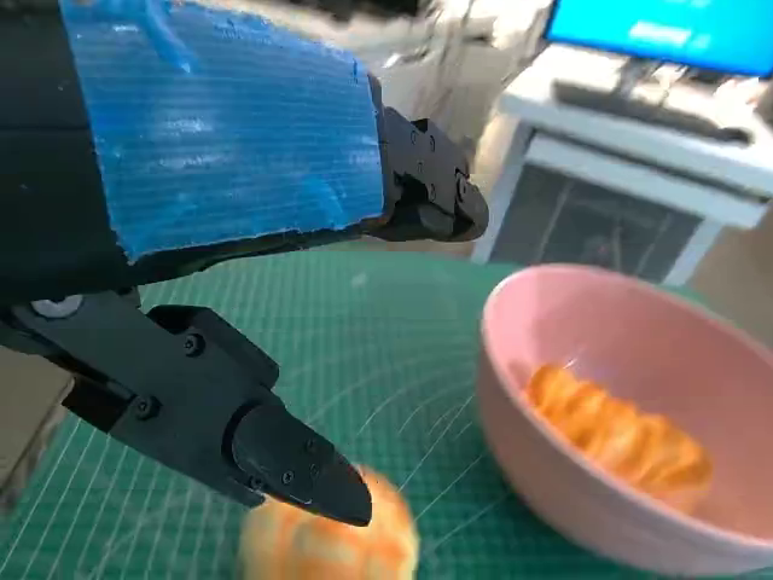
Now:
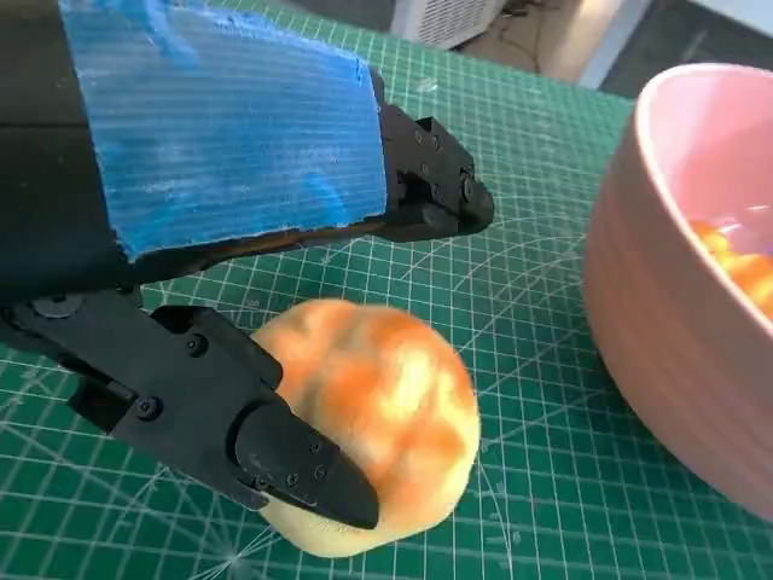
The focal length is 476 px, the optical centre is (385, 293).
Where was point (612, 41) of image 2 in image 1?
[499, 194]
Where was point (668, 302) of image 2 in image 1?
[513, 423]
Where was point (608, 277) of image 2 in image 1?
[485, 410]
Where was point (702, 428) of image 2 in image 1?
[550, 497]
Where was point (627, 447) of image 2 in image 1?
[525, 523]
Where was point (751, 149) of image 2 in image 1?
[567, 311]
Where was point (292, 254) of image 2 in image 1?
hidden
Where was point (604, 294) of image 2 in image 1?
[486, 420]
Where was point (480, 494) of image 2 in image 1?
[429, 571]
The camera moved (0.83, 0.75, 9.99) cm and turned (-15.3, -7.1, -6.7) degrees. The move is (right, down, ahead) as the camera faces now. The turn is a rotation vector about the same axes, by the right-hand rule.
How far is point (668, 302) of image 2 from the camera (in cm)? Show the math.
Same point in image 1: (513, 423)
Lens distortion: small
With the camera's turn undone = (513, 423) rotated by (15.3, 7.1, 6.7) degrees = (563, 313)
Parallax in x = 563 - 668 = -105 px
Pixels from centre = 563 - 385 = 178 px
Depth = (focal length * move right - pixels from centre * move ahead) / parallax = (476 * 0.83 - 178 * 9.99) / (-105) = (395.08 - 1778.22) / (-105) = -1383.14 / (-105) = 13.2 cm
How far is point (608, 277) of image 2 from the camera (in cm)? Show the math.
Same point in image 1: (485, 410)
Lens distortion: small
With the camera's turn undone = (485, 410) rotated by (15.3, 7.1, 6.7) degrees = (537, 297)
Parallax in x = 537 - 608 = -71 px
Pixels from centre = 537 - 385 = 152 px
Depth = (focal length * move right - pixels from centre * move ahead) / parallax = (476 * 0.83 - 152 * 9.99) / (-71) = (395.08 - 1518.48) / (-71) = -1123.4 / (-71) = 15.8 cm
